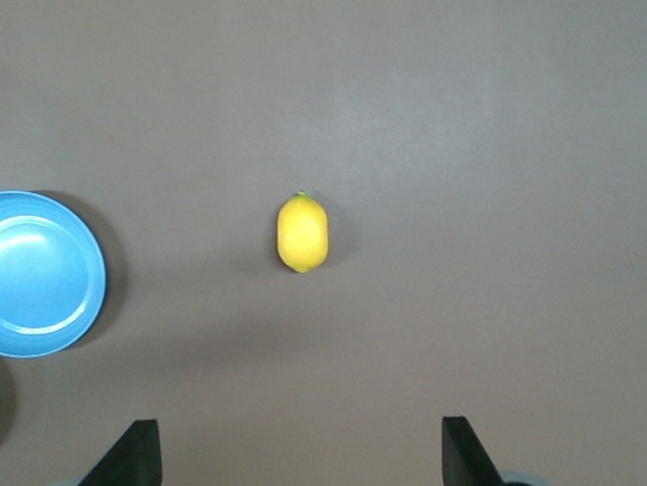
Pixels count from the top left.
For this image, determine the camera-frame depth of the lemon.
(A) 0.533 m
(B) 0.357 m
(A)
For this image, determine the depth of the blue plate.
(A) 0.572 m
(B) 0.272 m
(A)
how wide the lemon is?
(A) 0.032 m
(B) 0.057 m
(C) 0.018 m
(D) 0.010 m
(B)
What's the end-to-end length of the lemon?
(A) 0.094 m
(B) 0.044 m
(A)
